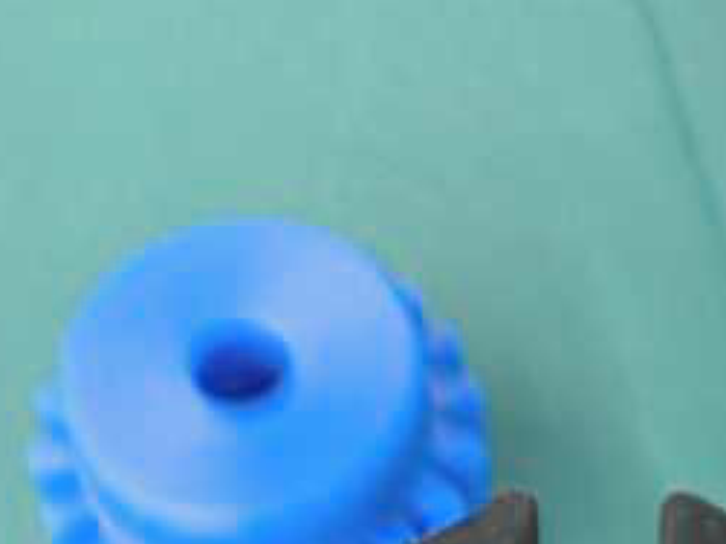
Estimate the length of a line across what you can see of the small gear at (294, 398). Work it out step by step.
Actual span: about 6.4 cm
Edge pixels: (43, 525), (444, 324)
Span in pixels = sqrt((444 - 43)^2 + (525 - 324)^2) = 449 px
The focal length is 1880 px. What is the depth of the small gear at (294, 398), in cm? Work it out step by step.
Distance from the camera = focal length * actual span / span in pixels = 1880 * 6.4 / 449 = 26.8 cm
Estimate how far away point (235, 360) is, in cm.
26.3
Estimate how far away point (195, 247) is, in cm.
26.7
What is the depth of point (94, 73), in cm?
34.1
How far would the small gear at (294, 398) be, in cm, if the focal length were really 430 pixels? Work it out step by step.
Distance from the camera = focal length * actual span / span in pixels = 430 * 6.4 / 449 = 6.1 cm
